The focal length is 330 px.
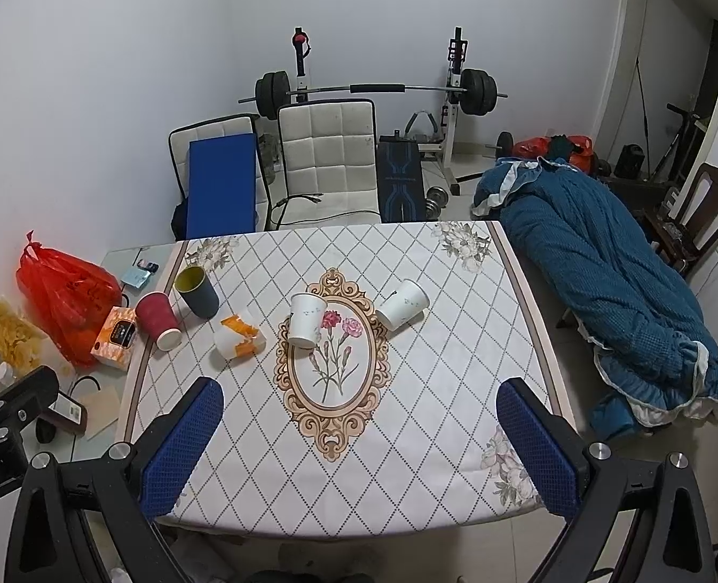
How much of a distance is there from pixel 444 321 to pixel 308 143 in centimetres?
101.4

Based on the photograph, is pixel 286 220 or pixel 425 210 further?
pixel 425 210

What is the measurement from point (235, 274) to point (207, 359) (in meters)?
0.226

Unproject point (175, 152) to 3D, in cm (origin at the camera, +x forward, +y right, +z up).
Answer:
(120.2, -81.5, 61.1)

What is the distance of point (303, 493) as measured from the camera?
454 millimetres

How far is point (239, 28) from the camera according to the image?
160.5 cm

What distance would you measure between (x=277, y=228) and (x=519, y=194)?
127.1cm

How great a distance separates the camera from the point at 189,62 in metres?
1.194

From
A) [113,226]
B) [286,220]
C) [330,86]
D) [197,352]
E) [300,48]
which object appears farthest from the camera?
[330,86]

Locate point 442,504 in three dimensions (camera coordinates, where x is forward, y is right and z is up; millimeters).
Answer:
(433, 132, -340)

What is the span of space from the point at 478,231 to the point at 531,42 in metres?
2.141

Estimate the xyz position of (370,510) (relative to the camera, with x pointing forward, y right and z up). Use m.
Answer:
(0.435, 0.017, -0.345)

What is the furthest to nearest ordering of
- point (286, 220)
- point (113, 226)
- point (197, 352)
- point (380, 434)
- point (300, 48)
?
point (300, 48) → point (286, 220) → point (113, 226) → point (197, 352) → point (380, 434)

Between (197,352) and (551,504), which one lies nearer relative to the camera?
(551,504)

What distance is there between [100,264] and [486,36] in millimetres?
2608

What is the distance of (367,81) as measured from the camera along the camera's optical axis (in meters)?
2.009

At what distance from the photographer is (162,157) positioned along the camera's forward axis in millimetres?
1139

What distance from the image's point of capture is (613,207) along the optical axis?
1.359 metres

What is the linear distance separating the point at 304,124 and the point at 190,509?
52.79 inches

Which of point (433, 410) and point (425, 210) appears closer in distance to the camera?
point (433, 410)

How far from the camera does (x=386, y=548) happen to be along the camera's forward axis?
89.7cm

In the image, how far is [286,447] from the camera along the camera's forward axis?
1.656 ft

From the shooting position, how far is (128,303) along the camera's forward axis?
27.85 inches
